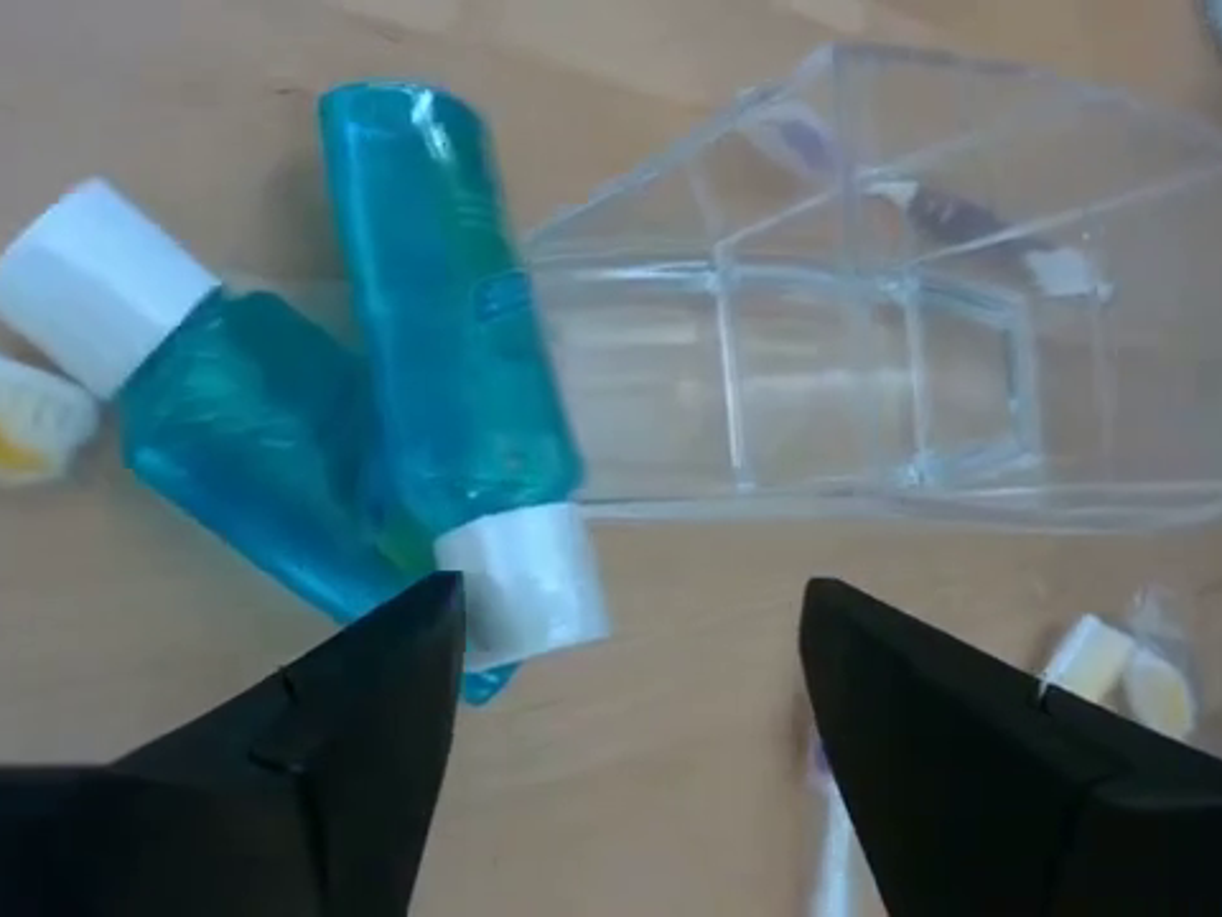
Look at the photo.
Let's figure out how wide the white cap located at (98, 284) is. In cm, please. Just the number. 2.2
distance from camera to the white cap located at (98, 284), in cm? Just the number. 10.8
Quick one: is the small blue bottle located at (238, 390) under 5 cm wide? yes
